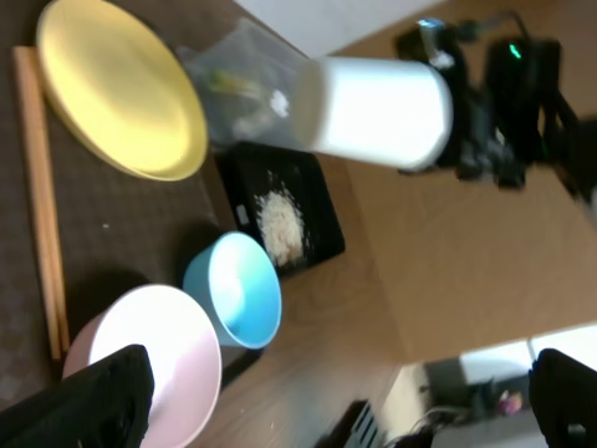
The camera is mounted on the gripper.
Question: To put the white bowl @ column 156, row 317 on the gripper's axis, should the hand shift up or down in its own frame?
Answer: For pointing at the white bowl @ column 156, row 317, the required vertical shift in the gripper frame is down.

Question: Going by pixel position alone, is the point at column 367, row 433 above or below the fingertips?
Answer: The point at column 367, row 433 appears below the fingertips in the photo.

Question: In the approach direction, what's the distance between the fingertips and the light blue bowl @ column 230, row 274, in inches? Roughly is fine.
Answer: Estimated 12 in.

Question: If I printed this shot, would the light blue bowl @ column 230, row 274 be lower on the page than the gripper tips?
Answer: No.

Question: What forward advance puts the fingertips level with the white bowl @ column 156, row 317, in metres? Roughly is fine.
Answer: Estimated 0.19 m.

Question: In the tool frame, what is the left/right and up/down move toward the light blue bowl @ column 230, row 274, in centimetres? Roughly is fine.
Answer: The sideways and vertical offset from the gripper's axis to the light blue bowl @ column 230, row 274 is 13 cm to the left and 18 cm down.

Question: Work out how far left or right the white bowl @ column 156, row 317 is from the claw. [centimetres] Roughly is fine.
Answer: Should be 15 cm to the left.

